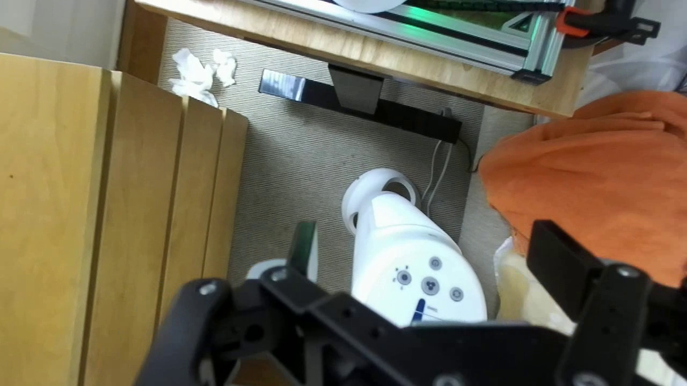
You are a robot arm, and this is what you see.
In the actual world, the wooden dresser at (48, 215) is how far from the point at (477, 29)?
Estimated: 60.8cm.
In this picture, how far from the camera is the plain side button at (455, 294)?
It's about 34.9cm away.
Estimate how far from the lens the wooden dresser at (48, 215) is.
Somewhere near 53.2cm.
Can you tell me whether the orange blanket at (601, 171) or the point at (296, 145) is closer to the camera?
Going with the orange blanket at (601, 171).
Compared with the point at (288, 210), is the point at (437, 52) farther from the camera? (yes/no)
No
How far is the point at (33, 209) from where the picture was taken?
The camera is 53.2cm from the point at (33, 209).
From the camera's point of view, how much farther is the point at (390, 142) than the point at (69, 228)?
Roughly 74.1cm.
